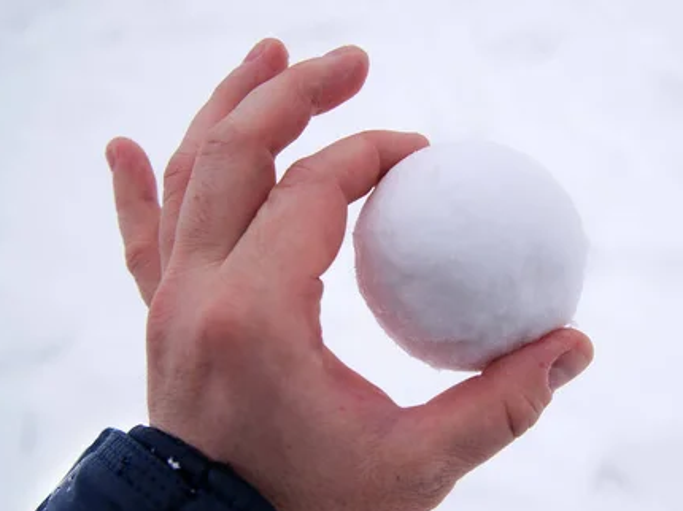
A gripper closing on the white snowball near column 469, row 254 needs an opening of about 74 mm.
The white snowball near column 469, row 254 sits 345 mm from the camera.
